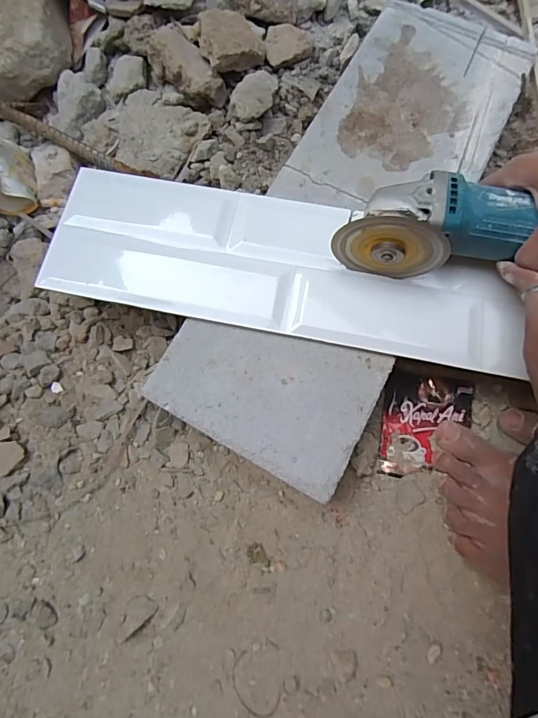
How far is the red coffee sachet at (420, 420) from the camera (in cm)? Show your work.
Edge pixels: (399, 368), (399, 477)
Actual size ≈ 11.4 cm
Size in the image = 477 − 368 = 109 px
Focal length ≈ 430 px
Distance from the camera = focal length × actual size ÷ size in the image = 430 × 11.4 ÷ 109 = 45.0 cm
